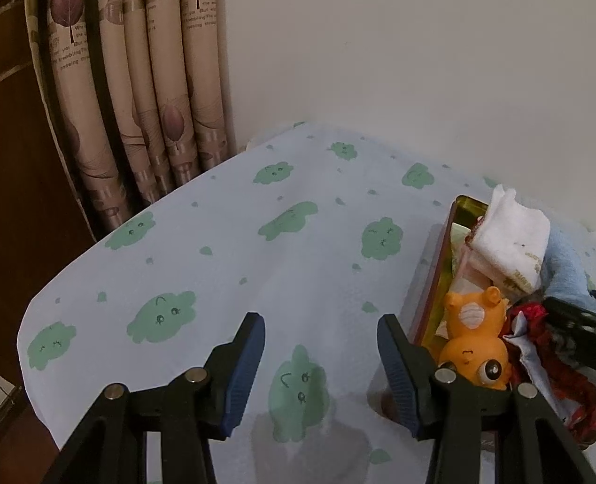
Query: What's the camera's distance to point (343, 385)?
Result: 17.1 cm
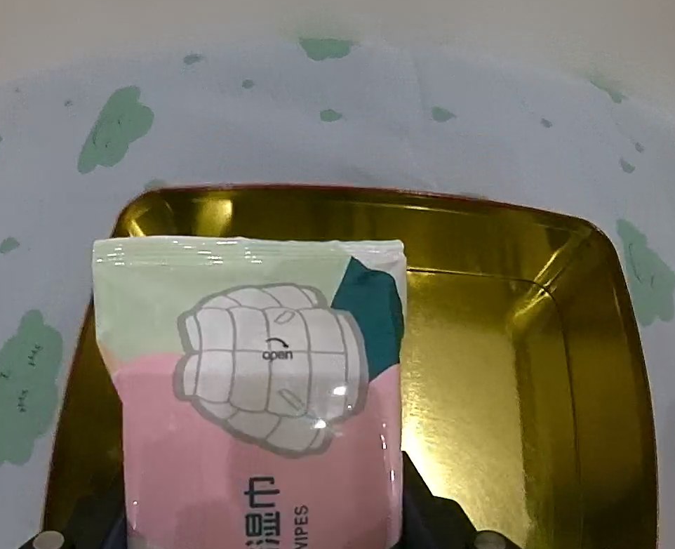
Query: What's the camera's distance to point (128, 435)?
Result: 8.1 cm
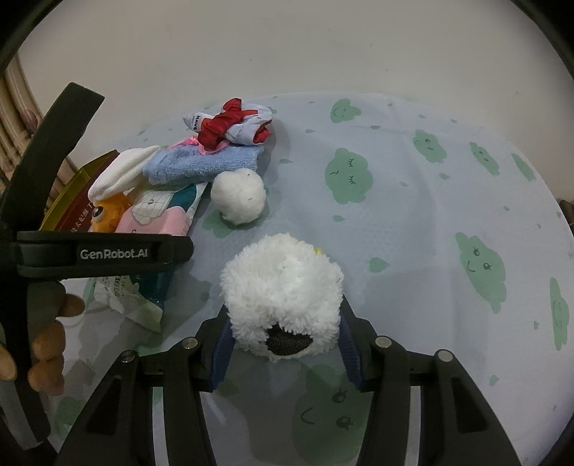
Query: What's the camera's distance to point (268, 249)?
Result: 11.1 cm
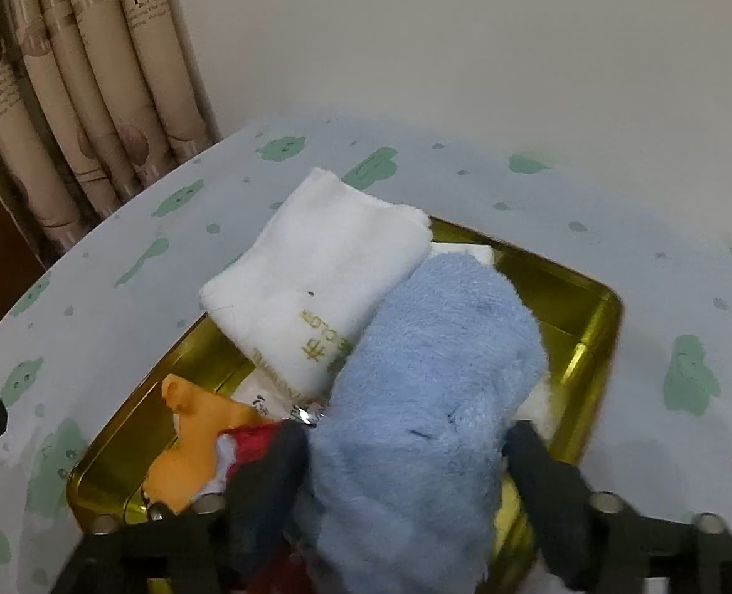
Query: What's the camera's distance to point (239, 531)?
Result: 6.5 cm
